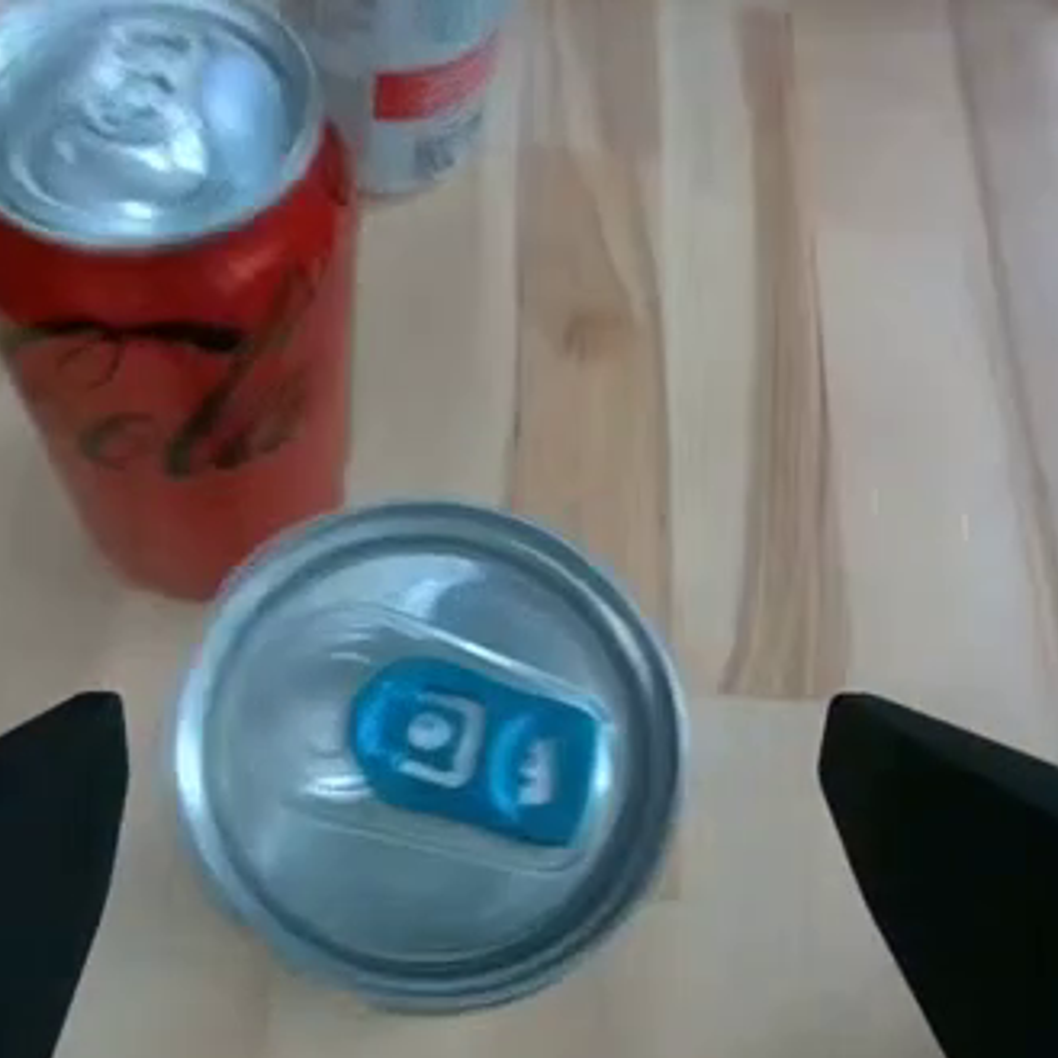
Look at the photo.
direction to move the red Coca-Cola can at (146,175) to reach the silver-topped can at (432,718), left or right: right
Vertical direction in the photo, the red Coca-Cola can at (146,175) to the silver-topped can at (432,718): down.
